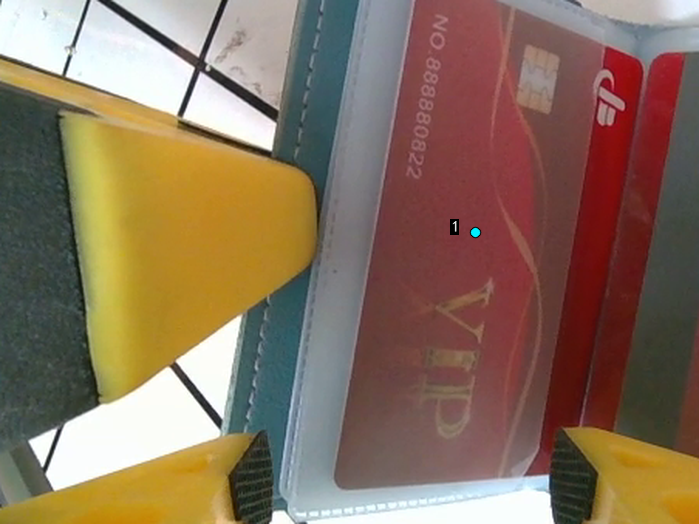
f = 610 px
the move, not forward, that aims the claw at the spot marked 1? Right by 0.5 in and up by 1.0 in.
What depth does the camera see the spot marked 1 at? ~4.2 in.
